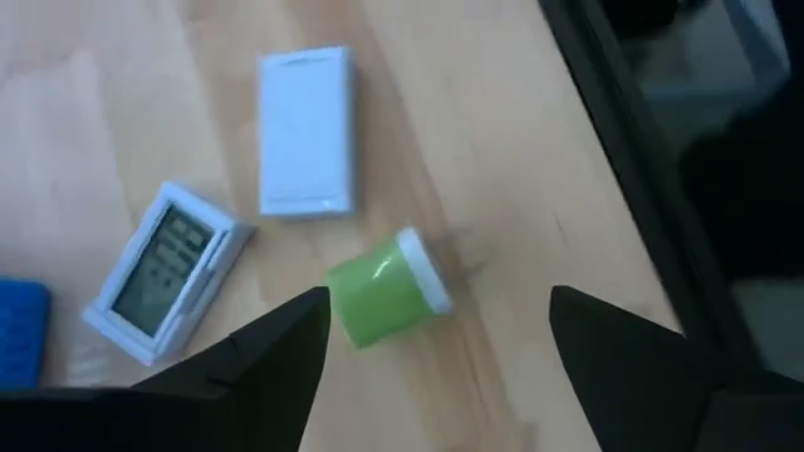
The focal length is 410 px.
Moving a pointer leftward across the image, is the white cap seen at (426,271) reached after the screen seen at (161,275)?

no

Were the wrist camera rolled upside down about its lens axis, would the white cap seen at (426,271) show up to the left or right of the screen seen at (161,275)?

left

